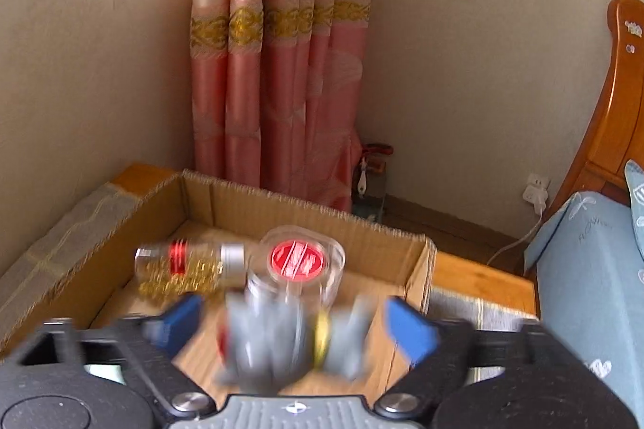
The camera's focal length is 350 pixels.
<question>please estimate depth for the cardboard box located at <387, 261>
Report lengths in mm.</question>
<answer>311 mm.</answer>
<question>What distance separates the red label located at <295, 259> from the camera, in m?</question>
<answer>0.287 m.</answer>
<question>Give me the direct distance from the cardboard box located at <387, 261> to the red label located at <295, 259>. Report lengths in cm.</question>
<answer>8.7 cm.</answer>
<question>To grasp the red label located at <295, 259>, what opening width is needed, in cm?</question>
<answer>4.4 cm.</answer>
